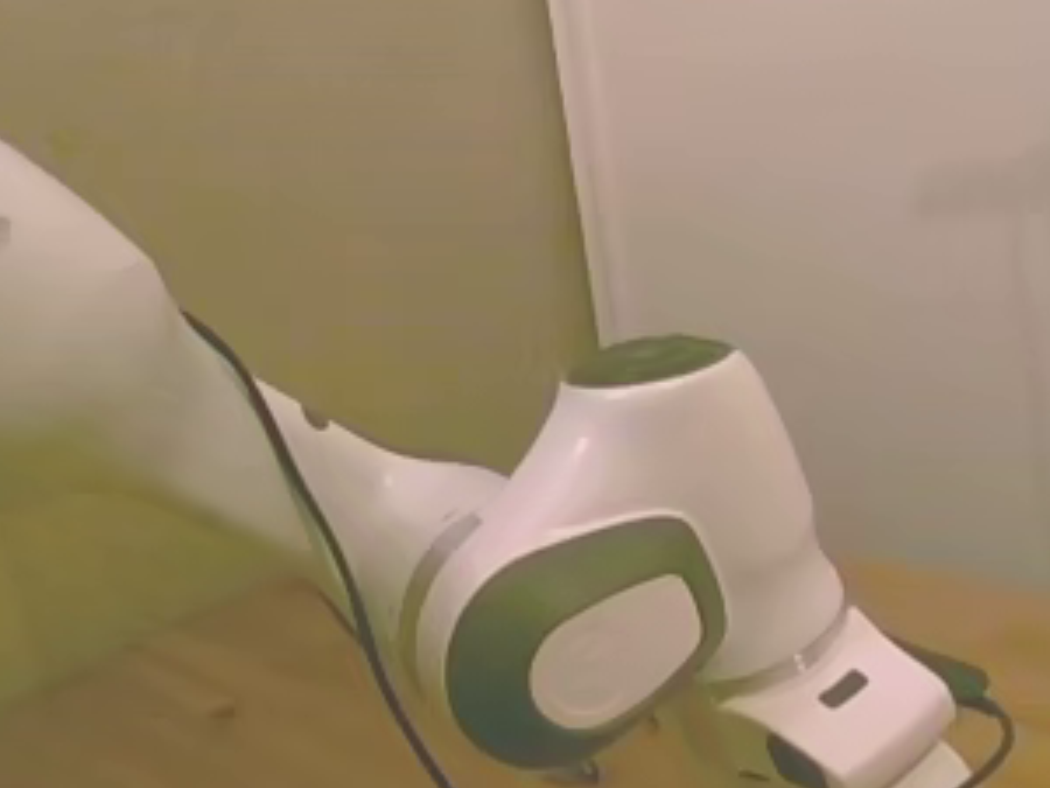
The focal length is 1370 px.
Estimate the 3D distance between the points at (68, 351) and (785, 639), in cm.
28.9
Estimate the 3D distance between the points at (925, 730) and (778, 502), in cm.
10.4
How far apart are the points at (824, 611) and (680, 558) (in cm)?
8.5
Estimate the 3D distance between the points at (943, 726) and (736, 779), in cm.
13.3
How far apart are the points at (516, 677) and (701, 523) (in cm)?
9.2
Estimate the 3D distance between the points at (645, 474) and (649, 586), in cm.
4.2
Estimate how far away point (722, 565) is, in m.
0.528
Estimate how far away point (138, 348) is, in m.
0.426
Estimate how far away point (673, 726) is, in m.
0.664
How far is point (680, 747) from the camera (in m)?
0.670
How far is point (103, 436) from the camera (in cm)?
43.1
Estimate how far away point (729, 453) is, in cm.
52.3
